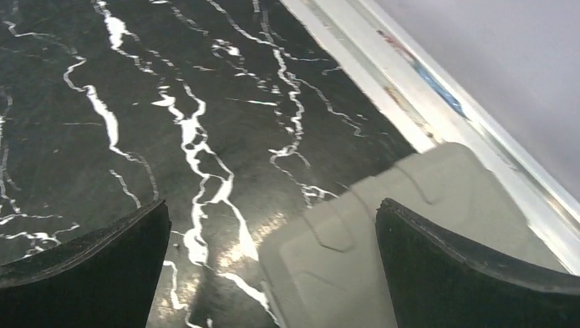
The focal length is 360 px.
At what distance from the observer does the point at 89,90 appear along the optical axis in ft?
0.75

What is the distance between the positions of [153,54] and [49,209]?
0.384 ft

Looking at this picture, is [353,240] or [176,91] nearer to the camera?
[353,240]

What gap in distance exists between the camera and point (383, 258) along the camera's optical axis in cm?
14.3

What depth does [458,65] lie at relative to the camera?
0.27m

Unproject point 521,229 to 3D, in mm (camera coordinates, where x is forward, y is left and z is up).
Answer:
(169, -106, -30)

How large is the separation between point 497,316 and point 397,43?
240mm

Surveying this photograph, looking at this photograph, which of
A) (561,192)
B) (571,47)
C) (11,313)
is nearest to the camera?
(11,313)

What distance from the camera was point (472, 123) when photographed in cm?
25.9

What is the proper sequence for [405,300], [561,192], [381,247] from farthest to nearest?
[561,192], [381,247], [405,300]

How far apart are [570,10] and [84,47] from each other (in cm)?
29.2

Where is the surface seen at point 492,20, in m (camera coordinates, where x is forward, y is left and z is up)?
(0.233, -0.129, 0.091)

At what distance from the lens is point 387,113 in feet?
0.80

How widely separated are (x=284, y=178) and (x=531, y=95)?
172 mm

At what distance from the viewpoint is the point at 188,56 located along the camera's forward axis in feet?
0.79

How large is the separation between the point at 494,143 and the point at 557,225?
6.4 cm

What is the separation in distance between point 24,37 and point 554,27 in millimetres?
333

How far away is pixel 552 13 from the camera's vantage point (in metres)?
0.20

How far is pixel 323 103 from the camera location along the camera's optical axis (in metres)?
0.24

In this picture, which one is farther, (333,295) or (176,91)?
(176,91)

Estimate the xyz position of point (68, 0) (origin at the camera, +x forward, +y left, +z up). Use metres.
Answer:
(0.252, 0.160, 0.118)

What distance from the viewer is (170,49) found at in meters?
0.24

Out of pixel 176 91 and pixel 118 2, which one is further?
pixel 118 2
